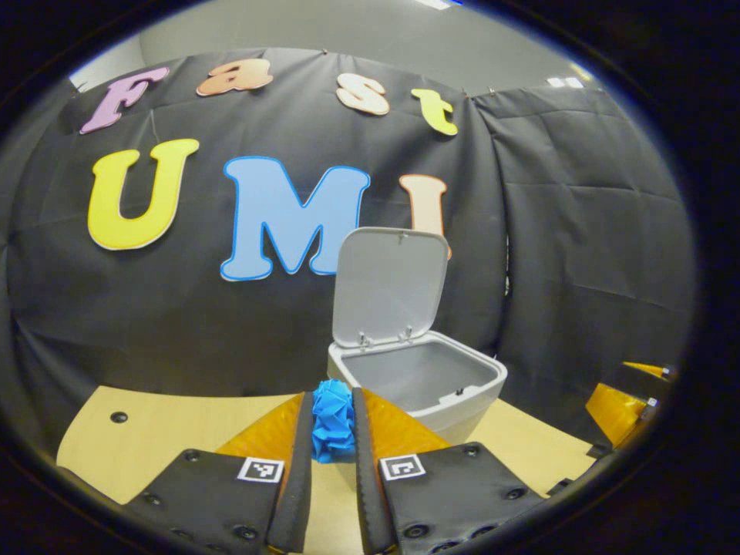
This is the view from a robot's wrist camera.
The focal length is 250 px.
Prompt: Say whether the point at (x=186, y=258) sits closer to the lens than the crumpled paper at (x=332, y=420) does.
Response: No

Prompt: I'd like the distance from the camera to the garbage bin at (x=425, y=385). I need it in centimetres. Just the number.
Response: 49.3

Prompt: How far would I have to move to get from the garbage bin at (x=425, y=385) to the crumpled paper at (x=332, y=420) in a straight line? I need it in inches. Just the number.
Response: 18.1

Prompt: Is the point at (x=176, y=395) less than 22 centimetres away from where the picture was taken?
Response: No

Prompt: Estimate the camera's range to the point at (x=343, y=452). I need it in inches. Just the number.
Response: 3.5

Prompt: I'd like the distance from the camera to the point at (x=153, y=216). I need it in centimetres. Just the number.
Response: 43.4

